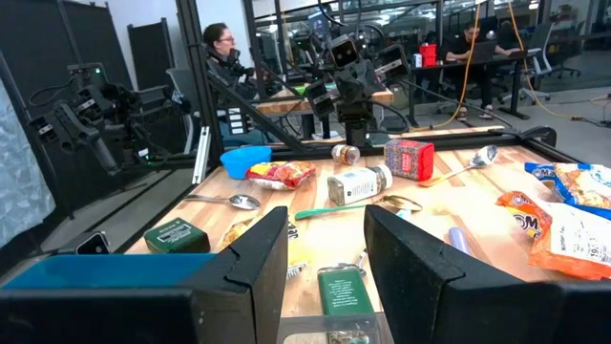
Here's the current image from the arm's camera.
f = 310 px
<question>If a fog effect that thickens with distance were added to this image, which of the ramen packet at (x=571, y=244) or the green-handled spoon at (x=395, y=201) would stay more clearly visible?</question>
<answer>the ramen packet</answer>
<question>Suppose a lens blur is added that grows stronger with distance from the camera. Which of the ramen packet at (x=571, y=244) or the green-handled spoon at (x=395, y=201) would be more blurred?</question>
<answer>the green-handled spoon</answer>
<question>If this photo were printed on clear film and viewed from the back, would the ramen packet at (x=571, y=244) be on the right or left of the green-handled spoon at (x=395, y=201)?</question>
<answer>left</answer>
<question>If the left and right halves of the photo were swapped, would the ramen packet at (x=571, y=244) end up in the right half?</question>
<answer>no</answer>
